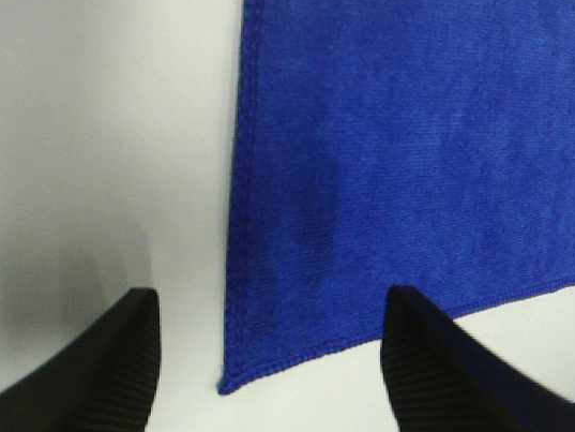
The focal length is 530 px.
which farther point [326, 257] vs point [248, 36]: Point [326, 257]
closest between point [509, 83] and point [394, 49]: Point [394, 49]
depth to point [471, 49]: 6 inches
